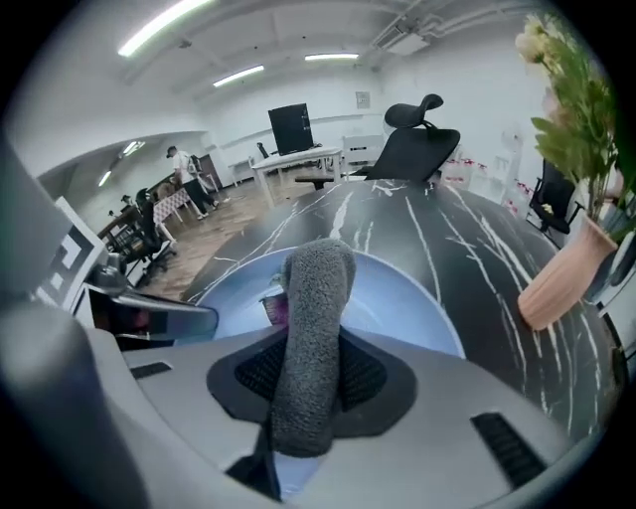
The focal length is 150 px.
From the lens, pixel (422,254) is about 184 mm away.
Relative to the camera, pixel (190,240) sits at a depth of 2149 mm.
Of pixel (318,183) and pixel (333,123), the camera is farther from pixel (333,123).
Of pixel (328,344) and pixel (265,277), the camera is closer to pixel (328,344).
